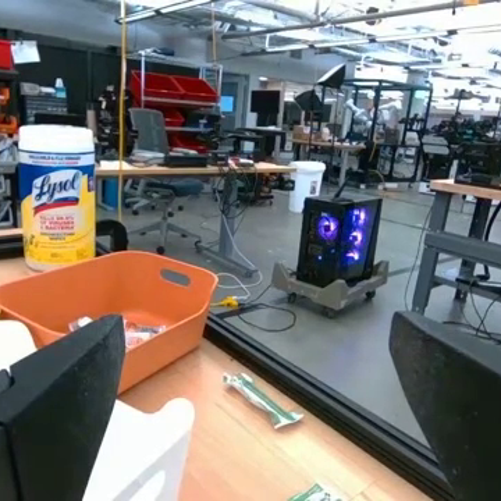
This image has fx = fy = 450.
range to the green-and-white strip packet at pixel (240, 382) from gripper tips (cm)	34.1
